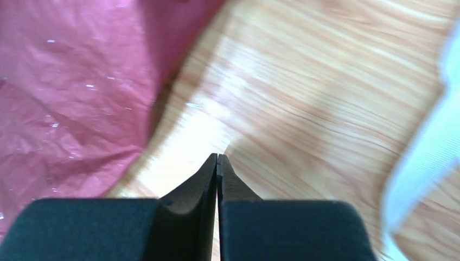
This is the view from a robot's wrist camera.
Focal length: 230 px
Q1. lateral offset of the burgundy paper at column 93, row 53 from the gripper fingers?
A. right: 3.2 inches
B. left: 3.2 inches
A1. B.

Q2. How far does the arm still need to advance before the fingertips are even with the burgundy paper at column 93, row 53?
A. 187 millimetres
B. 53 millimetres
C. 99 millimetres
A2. B.

